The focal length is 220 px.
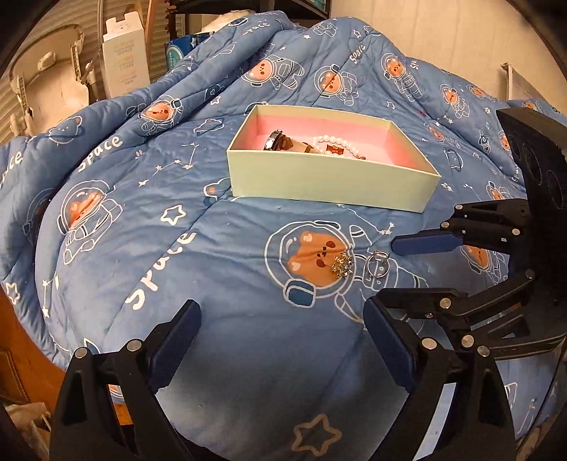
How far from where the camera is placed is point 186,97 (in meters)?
0.276

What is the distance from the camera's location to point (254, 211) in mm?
179

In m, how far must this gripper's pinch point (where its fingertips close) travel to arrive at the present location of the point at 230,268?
0.039

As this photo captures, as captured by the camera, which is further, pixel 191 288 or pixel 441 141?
pixel 441 141

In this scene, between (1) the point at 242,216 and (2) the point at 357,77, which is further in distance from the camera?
(2) the point at 357,77

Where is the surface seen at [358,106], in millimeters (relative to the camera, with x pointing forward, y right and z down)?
(375, 158, -277)

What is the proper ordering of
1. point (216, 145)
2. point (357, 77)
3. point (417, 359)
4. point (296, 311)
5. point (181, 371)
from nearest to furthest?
point (417, 359) → point (181, 371) → point (296, 311) → point (216, 145) → point (357, 77)

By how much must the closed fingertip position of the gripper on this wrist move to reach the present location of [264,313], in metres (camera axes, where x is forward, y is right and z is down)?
(-0.010, -0.010, 0.008)

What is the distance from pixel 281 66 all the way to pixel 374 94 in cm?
22.6

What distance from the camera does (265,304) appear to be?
0.125 m

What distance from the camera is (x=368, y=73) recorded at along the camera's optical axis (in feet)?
1.167

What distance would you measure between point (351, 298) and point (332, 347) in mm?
37

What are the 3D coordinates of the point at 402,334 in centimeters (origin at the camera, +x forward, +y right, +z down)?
(7.3, 4.9, 3.9)

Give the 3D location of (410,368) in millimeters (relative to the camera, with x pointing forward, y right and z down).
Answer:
(57, 45, 46)

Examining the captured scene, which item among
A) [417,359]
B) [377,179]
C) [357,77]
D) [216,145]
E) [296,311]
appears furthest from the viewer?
[357,77]

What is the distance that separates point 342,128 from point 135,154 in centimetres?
28.8

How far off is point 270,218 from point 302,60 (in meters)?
0.352

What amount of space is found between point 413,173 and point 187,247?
0.197m

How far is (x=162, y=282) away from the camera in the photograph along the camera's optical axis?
12.5 centimetres

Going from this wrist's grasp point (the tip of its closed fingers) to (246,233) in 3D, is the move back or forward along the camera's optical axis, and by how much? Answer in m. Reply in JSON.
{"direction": "forward", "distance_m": 0.031}

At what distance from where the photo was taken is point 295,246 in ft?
0.514

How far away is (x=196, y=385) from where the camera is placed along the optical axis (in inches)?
3.45

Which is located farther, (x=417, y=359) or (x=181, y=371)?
(x=181, y=371)

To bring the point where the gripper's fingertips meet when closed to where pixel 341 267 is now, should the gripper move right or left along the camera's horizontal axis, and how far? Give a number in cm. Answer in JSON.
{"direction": "right", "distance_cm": 4.1}

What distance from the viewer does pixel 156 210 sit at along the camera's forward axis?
168 millimetres

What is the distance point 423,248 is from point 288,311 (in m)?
0.114

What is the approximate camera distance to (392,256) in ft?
0.518
